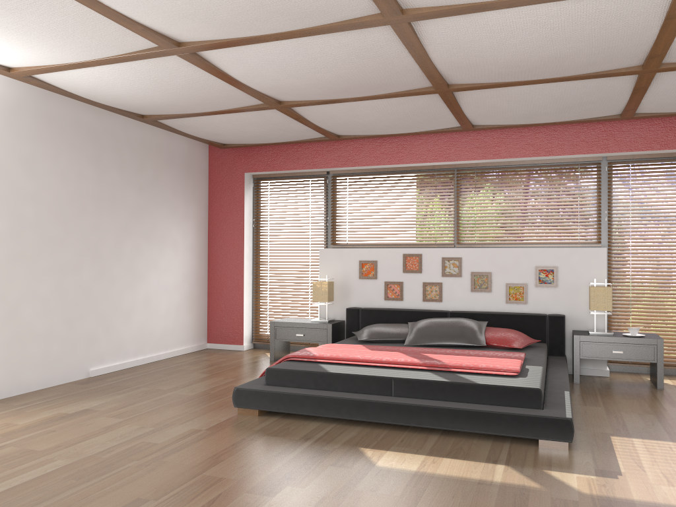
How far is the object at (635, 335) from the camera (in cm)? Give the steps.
Edges: (622, 334), (645, 335)
True span ≈ 20.5 cm
Span in pixels = √((645 - 622)² + (335 - 334)²) = 23 px
Focal length ≈ 590 px
Depth = focal length · true span / span in pixels = 590 · 20.5 / 23 = 525.9 cm
